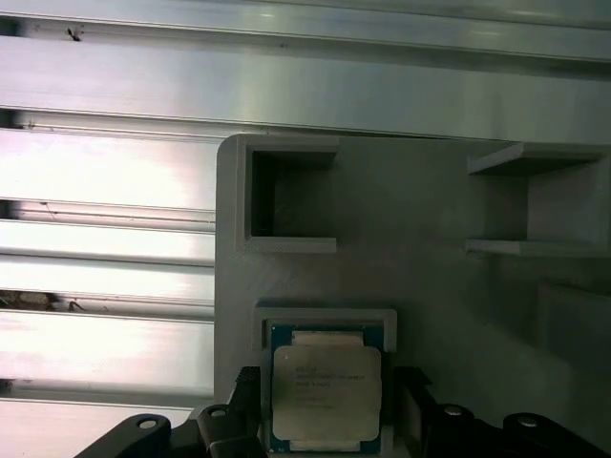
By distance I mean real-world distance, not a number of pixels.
Q: Can you estimate how far the spot at pixel 425,16 is from the spot at pixel 491,408? A rough figure will do.
A: About 18cm apart.
Q: Can you estimate how far the spot at pixel 157,46 is from the spot at pixel 235,23? A rough figure will do.
A: About 4cm apart.
Q: Can you estimate how far the spot at pixel 276,153 is from the spot at pixel 467,263? A rough figure will do.
A: About 10cm apart.
Q: Range to the spot at pixel 467,263? A rough figure will do.
A: Estimated at 16cm.
Q: Which is further into the scene, the spot at pixel 598,196 or the spot at pixel 157,46?
A: The spot at pixel 157,46 is more distant.
Q: Is the spot at pixel 425,16 less than 30cm from the camera?
A: Yes.
